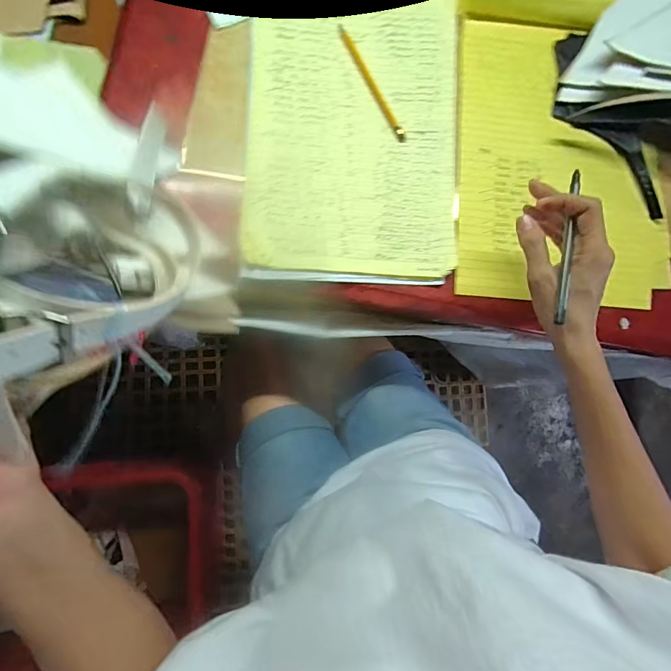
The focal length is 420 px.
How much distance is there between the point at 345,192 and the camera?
0.44m

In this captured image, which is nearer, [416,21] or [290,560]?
[290,560]

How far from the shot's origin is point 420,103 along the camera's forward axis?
0.46 meters

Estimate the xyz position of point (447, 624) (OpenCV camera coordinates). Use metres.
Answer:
(0.066, 0.170, 0.245)

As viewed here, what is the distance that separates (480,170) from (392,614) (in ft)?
1.40

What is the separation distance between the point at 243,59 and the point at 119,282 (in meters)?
0.38

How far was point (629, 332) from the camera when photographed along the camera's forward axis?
17.74 inches

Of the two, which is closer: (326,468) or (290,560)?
(290,560)

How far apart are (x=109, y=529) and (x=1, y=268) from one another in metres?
0.99

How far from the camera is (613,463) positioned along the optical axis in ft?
1.14

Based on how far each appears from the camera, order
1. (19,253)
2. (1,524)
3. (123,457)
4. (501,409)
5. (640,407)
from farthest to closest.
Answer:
(640,407)
(501,409)
(123,457)
(1,524)
(19,253)

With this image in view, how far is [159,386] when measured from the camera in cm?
105.9

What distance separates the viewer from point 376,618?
27.8cm

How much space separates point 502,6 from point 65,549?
643 mm

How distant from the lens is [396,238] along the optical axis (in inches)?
17.13

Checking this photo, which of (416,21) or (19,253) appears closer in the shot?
(19,253)

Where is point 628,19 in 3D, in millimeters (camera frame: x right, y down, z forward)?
(320, -344, 453)

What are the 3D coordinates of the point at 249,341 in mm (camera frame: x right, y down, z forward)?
(-186, 13, 900)

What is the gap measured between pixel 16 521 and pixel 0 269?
0.418ft

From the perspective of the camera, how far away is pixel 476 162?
0.46m

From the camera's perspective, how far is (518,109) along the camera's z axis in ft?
1.56

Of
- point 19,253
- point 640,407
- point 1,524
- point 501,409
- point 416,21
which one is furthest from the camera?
point 640,407

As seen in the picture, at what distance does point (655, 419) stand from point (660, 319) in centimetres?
110.4
